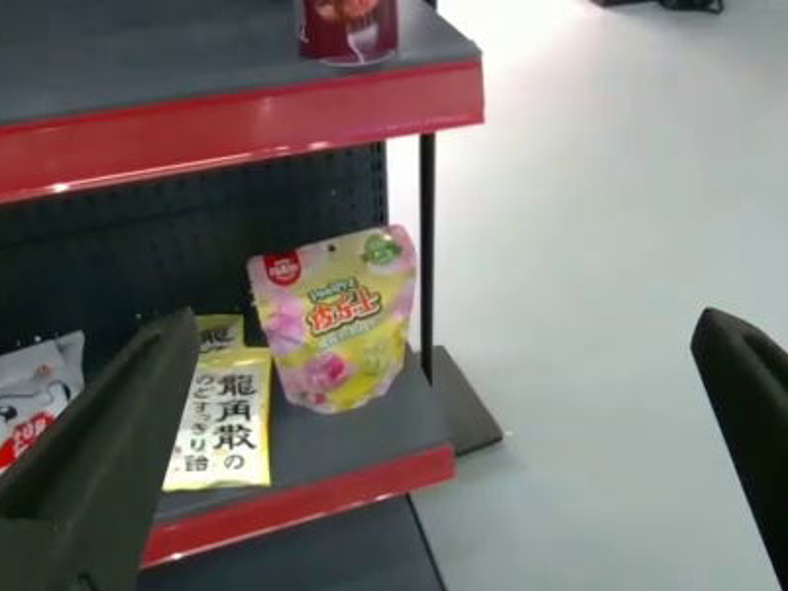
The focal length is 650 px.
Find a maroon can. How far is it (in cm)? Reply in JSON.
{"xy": [348, 28], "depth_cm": 39.0}
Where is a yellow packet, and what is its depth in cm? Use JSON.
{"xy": [219, 460], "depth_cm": 67.9}
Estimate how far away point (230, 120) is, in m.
0.387
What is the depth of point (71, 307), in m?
0.794
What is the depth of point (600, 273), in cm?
176.1
